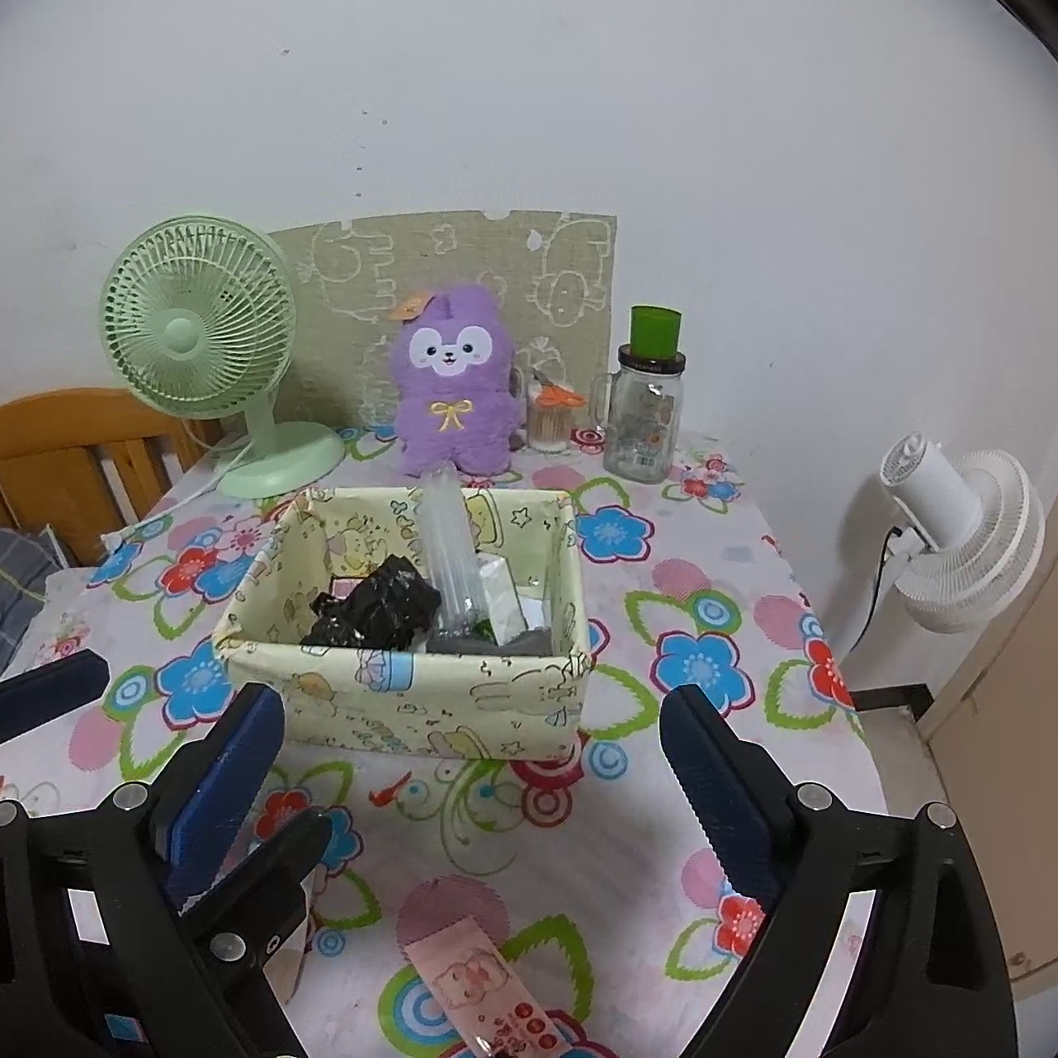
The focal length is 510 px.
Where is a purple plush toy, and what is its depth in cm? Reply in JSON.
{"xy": [458, 411], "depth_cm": 51.9}
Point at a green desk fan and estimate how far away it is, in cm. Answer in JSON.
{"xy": [196, 310], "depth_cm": 37.1}
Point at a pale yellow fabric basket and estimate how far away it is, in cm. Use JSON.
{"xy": [384, 701], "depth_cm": 24.5}
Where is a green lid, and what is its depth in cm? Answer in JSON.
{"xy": [655, 329], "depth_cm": 44.1}
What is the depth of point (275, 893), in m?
0.085
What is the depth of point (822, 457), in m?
0.619
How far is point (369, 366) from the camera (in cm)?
62.7
